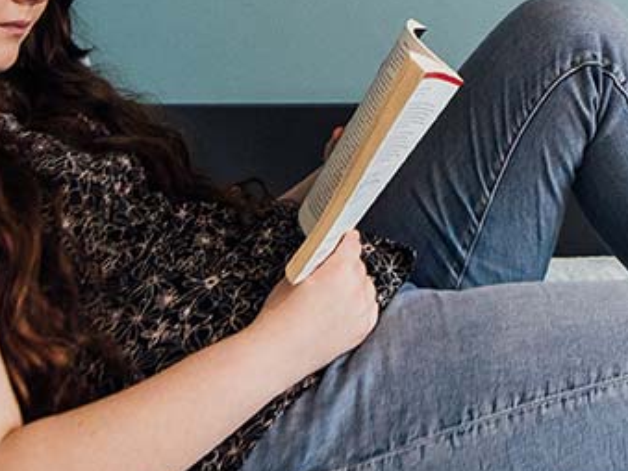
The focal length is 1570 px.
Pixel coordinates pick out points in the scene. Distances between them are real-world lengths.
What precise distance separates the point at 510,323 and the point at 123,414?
282 mm

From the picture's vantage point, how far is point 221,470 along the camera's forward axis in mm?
1075

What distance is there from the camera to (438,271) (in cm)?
133

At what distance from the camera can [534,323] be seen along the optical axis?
111 centimetres

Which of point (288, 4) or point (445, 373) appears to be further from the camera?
point (288, 4)

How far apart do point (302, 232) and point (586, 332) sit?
0.24 meters

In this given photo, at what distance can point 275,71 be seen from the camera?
210cm

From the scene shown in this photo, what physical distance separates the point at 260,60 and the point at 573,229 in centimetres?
47

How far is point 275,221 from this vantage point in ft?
4.16

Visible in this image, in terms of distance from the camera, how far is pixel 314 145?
2067 millimetres

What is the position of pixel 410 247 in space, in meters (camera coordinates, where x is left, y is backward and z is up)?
(-0.08, -1.32, -0.01)

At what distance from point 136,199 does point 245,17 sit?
88 cm

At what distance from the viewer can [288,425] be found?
1.08 metres

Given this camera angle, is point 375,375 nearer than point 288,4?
Yes

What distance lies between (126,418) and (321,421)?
0.14m

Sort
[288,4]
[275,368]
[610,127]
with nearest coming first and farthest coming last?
[275,368], [610,127], [288,4]

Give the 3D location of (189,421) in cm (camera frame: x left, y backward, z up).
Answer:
(8, -101, -12)

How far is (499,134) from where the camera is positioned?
1.30 m

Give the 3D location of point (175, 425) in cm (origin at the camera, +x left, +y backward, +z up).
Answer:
(8, -101, -12)

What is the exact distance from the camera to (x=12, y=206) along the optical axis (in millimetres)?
1121

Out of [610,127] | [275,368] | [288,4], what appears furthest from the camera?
[288,4]

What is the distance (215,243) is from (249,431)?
0.20 metres

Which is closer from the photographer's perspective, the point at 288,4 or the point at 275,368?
the point at 275,368
